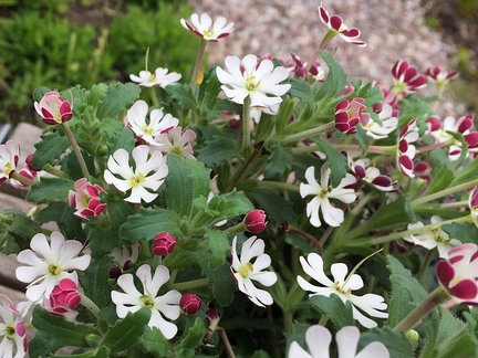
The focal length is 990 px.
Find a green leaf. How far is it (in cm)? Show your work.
Location: (402, 292)
Opposite edges: (397, 260), (403, 317)
Size in the image = √((403 − 397)² + (317 − 260)²) = 57 px
Real size ≈ 1.8 cm
Distance from the camera = focal length × real size ÷ size in the image = 990 × 1.8 ÷ 57 = 31.3 cm
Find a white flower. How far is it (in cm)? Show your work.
Location: (342, 288)
Opposite edges: (299, 260), (386, 317)
Size in the image = √((386 − 299)² + (317 − 260)²) = 104 px
Real size ≈ 3.3 cm
Distance from the camera = focal length × real size ÷ size in the image = 990 × 3.3 ÷ 104 = 31.4 cm
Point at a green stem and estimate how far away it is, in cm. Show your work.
Location: (423, 309)
Opposite edges: (395, 332), (445, 290)
Size in the image = √((445 − 395)² + (332 − 290)²) = 65 px
Real size ≈ 1.8 cm
Distance from the camera = focal length × real size ÷ size in the image = 990 × 1.8 ÷ 65 = 27.4 cm
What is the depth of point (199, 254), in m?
0.308
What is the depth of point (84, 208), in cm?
29.7
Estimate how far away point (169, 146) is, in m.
0.338
